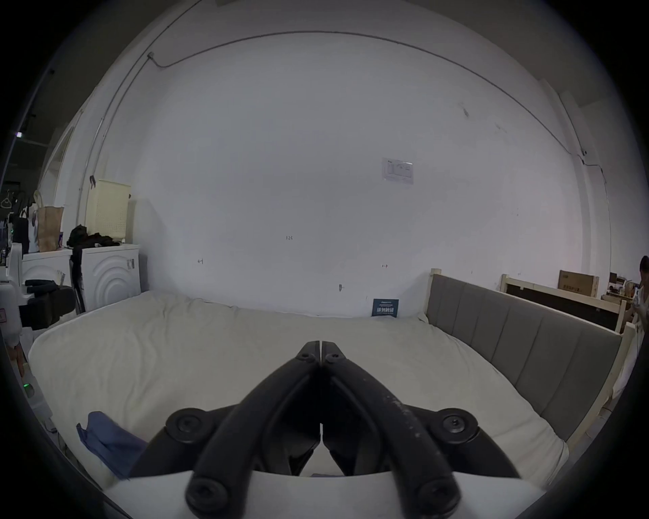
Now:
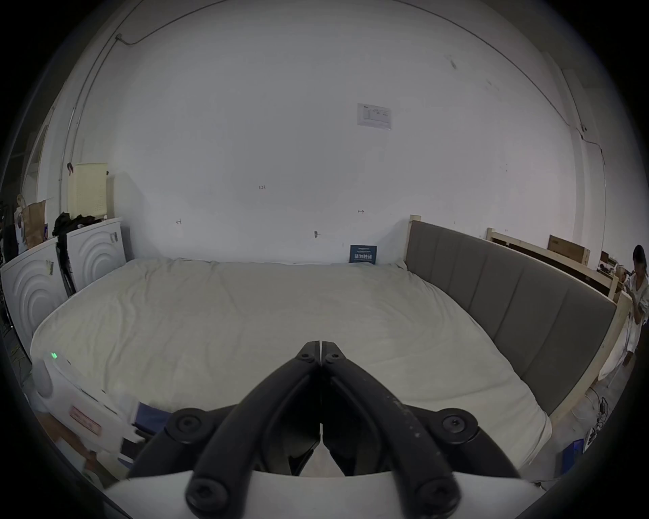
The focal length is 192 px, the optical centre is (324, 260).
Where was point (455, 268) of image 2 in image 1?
[478, 322]
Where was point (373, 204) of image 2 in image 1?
[396, 259]
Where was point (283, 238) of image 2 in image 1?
[307, 289]
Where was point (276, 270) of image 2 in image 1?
[301, 323]
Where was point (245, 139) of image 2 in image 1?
[274, 187]
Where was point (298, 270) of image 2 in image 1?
[323, 323]
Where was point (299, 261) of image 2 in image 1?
[322, 313]
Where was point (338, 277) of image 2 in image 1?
[364, 332]
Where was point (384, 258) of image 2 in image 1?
[405, 311]
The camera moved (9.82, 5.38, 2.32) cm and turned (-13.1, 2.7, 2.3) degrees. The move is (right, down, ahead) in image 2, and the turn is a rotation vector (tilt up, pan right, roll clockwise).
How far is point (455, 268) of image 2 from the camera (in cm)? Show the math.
In image 1: (478, 322)
Lens distortion: too large to triangulate
Estimated depth ≈ 66.1 cm
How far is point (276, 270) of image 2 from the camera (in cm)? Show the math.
In image 1: (301, 323)
Lens distortion: small
Corrected for the turn = (301, 323) rotated by (13.1, -2.7, -2.3) degrees = (295, 278)
Disparity in x = 295 - 276 = 19 px
Pixels from centre = 295 - 324 = -29 px
Depth = (focal length * move right - pixels from centre * move ahead) / disparity = (192 * 9.82 - (-29) * 2.32) / 19 = (1885.44 - (-67.28)) / 19 = 1952.72 / 19 = 102.8 cm
